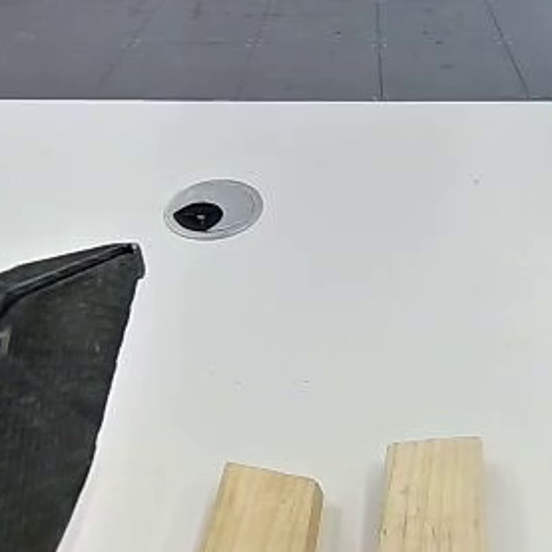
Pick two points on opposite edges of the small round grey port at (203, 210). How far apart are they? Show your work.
Physical size ≈ 5.5 cm
Edges: (166, 210), (262, 210)
Size in pixels = 262 - 166 = 96 px
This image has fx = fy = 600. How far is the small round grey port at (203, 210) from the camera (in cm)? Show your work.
Depth = focal length · physical size / size in pixels = 600 · 5.5 / 96 = 34.4 cm
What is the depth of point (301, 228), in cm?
32.6
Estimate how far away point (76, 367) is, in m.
0.082
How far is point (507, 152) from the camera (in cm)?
37.9
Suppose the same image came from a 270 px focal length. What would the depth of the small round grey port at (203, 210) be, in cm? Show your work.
Depth = focal length · physical size / size in pixels = 270 · 5.5 / 96 = 15.5 cm
